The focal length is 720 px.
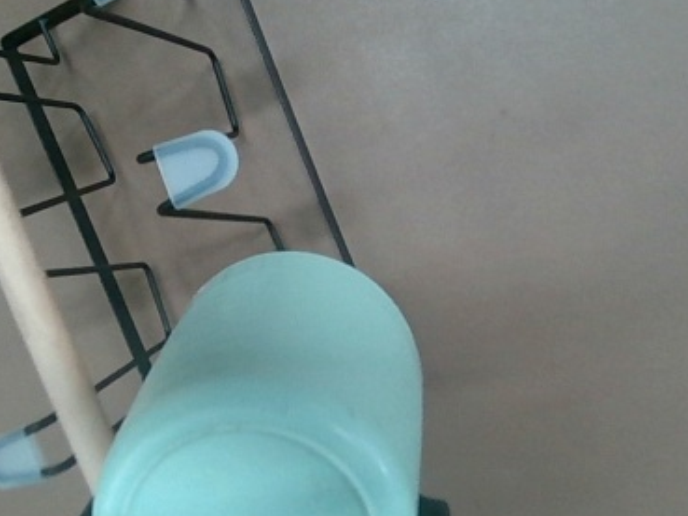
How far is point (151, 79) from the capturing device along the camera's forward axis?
0.374 m

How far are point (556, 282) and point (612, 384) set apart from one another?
5.9 centimetres

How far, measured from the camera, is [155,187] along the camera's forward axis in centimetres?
38.2

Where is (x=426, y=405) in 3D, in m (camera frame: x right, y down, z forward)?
(0.043, 0.077, 0.379)

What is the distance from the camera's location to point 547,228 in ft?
1.168

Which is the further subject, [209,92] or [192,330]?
[209,92]

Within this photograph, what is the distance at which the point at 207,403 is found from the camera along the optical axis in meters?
0.117

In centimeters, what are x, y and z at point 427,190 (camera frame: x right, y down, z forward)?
(4.1, -3.3, 36.2)

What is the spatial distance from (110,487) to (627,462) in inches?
12.41

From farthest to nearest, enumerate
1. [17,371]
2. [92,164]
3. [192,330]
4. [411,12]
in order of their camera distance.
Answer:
[17,371] → [92,164] → [411,12] → [192,330]

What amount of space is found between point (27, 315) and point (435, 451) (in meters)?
0.244

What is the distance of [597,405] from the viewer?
0.365 meters

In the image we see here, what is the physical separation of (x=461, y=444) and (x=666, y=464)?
0.335ft

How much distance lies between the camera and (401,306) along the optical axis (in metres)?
0.373

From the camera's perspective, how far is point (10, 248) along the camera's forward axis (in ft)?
0.654

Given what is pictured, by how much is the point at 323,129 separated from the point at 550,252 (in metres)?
0.128

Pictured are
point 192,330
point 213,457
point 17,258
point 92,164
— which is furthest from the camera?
point 92,164

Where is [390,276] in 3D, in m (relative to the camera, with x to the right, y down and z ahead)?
(0.024, 0.010, 0.372)

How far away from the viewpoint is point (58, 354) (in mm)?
204

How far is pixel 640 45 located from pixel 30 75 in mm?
307

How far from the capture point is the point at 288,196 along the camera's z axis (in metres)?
0.372

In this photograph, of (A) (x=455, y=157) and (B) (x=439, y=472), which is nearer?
(A) (x=455, y=157)

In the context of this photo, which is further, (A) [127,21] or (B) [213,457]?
(A) [127,21]
